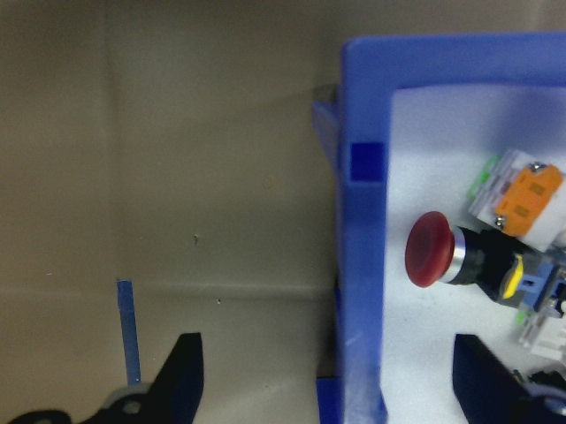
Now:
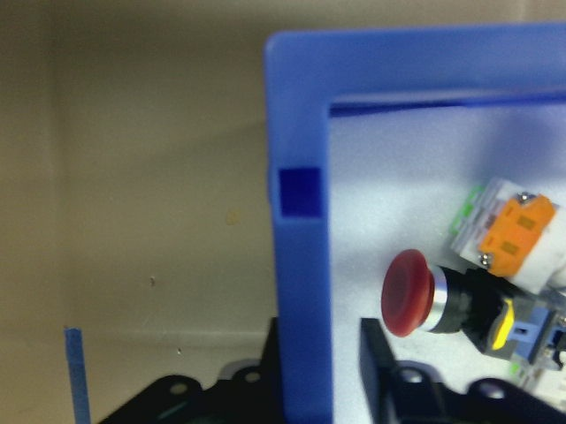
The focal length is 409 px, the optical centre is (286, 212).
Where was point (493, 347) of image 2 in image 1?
[504, 296]
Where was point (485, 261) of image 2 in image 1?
[500, 222]
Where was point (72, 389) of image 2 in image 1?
[123, 334]
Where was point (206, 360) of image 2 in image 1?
[243, 310]
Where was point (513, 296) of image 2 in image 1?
[523, 252]
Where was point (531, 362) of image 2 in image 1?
[536, 310]
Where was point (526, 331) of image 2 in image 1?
[533, 283]
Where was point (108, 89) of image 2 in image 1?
[157, 62]
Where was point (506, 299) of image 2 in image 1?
[517, 255]
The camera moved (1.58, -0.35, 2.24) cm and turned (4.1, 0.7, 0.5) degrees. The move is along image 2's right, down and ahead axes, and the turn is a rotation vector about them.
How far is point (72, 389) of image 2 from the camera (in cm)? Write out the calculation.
Match in image 1: (123, 334)
Lens distortion: small
Without the rotation = (123, 334) rotated by (-4.1, -0.7, -0.5) degrees = (114, 369)
Disparity in x = 114 - 72 = 42 px
Pixels from centre = 114 - 286 = -172 px
Depth = (focal length × move right - pixels from centre × move ahead) / disparity = (409 × 1.58 - (-172) × 2.24) / 42 = (646.22 - (-385.28)) / 42 = 1031.5 / 42 = 24.6 cm
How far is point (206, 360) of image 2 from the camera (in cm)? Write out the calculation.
Match in image 1: (243, 310)
Lens distortion: small
Without the rotation = (243, 310) rotated by (-4.1, -0.7, -0.5) degrees = (238, 342)
Disparity in x = 238 - 206 = 32 px
Pixels from centre = 238 - 286 = -48 px
Depth = (focal length × move right - pixels from centre × move ahead) / disparity = (409 × 1.58 - (-48) × 2.24) / 32 = (646.22 - (-107.52)) / 32 = 753.74 / 32 = 23.6 cm
